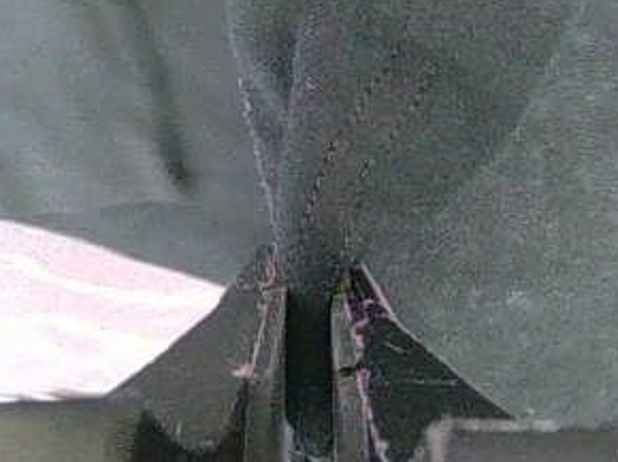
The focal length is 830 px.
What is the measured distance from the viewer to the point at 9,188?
13.89 inches

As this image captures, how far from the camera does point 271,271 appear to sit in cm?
13.3

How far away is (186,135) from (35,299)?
0.483ft

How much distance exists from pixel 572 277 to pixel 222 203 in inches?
5.39

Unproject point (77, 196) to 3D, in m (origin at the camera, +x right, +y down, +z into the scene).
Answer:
(-0.093, -0.014, 0.337)

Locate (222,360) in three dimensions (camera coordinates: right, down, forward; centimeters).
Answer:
(-1.0, 1.5, 9.6)

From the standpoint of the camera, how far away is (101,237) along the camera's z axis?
34.6 centimetres

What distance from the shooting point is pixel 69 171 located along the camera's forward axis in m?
0.33

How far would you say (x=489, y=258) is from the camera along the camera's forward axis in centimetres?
20.7

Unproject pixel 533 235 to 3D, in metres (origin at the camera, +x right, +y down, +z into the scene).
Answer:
(0.056, 0.001, 0.207)

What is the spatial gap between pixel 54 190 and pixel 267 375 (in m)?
0.27

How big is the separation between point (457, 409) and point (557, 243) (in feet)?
0.44

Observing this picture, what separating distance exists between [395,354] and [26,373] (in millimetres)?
376

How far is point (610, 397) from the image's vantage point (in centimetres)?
22.5

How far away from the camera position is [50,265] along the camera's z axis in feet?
1.22

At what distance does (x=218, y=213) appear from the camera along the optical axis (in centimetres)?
30.8

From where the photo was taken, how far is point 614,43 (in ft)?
0.62
